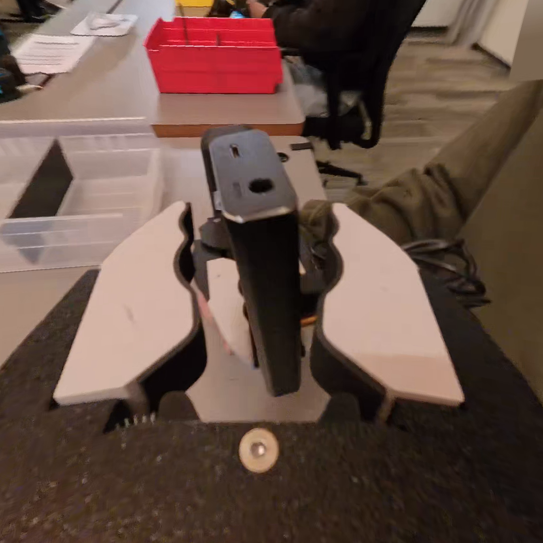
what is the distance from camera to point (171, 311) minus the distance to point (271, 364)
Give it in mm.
-100 millimetres.
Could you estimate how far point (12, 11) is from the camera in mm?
3067 millimetres.
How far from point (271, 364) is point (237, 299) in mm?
61 millimetres.
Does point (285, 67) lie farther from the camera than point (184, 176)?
Yes.
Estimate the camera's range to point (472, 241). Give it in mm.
348 millimetres.
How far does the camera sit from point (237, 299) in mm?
225 millimetres.
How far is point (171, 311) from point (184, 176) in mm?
504 millimetres.
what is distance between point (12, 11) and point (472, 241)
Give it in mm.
4990 millimetres.
